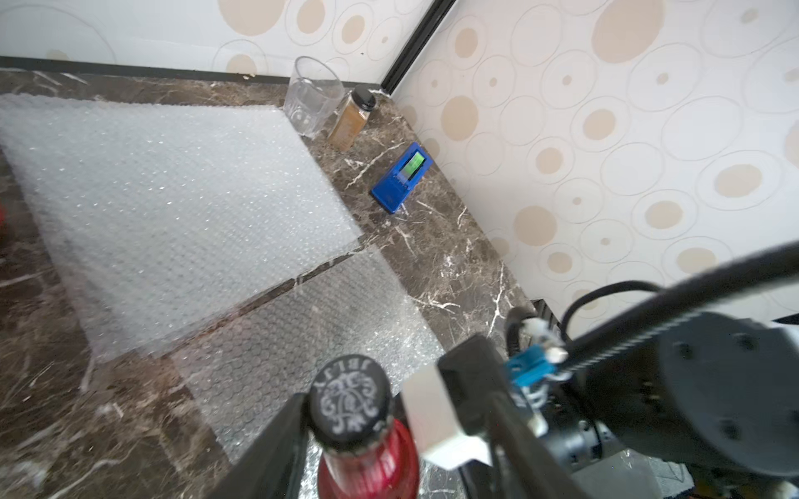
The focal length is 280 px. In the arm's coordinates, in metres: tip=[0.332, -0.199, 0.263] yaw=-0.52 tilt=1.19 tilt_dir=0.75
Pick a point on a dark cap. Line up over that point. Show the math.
Dark cap: pixel (351, 387)
Spot straight below the gripper: (238, 442)
Gap right in the picture: about -0.019 m (measured in the arm's xy plane; from this camera angle, the point appears right of the landing spot)
Gap up in the picture: about 0.004 m
Picture right, in the arm's axes = (cos(yaw), sin(yaw)) = (cos(-0.52), sin(-0.52)) = (0.868, -0.497)
Picture up, in the arm's axes = (-sin(yaw), cos(yaw)) = (0.497, 0.868)
Move = gap right * picture right + gap up * picture up = -0.019 * (0.868, -0.497) + 0.004 * (0.497, 0.868) = (-0.015, 0.013) m
New position = tip + move = (0.332, -0.199) + (-0.015, 0.013) = (0.317, -0.186) m
Distance to move = sqrt((-0.015)^2 + 0.013^2) = 0.01985 m
Lined up before moving (within 0.02 m)? 0.01985 < 0.02, so yes
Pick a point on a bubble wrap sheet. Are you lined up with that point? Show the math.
Bubble wrap sheet: pixel (348, 312)
Spot straight below the gripper: (238, 442)
Gap right in the picture: about 0.101 m
Gap up in the picture: about 0.148 m
Picture right, in the arm's axes = (cos(yaw), sin(yaw)) = (cos(-0.52), sin(-0.52)) = (0.868, -0.497)
Picture up, in the arm's axes = (-sin(yaw), cos(yaw)) = (0.497, 0.868)
Move = gap right * picture right + gap up * picture up = 0.101 * (0.868, -0.497) + 0.148 * (0.497, 0.868) = (0.161, 0.078) m
New position = tip + move = (0.332, -0.199) + (0.161, 0.078) = (0.493, -0.121) m
Distance to move = sqrt(0.161^2 + 0.078^2) = 0.179 m
Lined up (within 0.02 m)? 0.179 >= 0.02, so no
